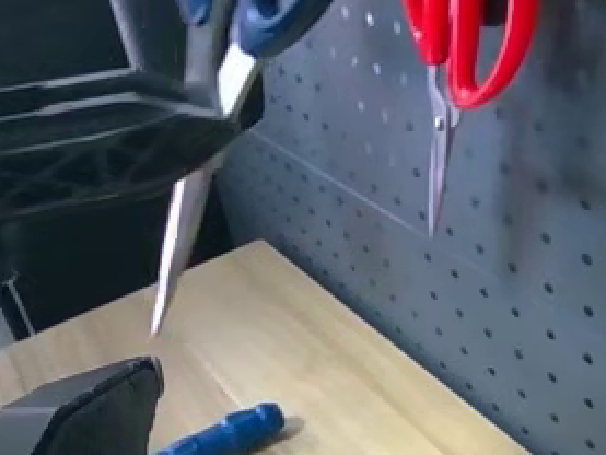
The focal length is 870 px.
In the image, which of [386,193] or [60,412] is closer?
[60,412]

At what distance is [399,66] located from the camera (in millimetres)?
409

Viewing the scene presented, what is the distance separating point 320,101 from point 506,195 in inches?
6.83

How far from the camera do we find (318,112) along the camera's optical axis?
0.519 m

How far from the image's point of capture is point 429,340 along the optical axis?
0.493 metres

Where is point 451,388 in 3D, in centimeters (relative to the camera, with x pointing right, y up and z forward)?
(8.6, -9.3, 48.9)

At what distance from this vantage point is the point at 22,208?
24.1cm

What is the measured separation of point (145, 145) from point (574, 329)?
20.5cm

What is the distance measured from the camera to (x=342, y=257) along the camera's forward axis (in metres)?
0.572

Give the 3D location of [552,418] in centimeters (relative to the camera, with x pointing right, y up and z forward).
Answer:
(11.9, -9.2, 39.9)

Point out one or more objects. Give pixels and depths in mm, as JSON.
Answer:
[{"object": "small blue screwdriver", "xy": [215, 442], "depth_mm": 466}]

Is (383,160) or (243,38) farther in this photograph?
(383,160)

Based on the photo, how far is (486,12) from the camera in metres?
0.298

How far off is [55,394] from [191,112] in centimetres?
15.9

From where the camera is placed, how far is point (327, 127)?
1.698 feet

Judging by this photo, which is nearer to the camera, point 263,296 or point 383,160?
point 383,160

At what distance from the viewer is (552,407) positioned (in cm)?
39.4

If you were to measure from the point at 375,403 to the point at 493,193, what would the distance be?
6.55 inches
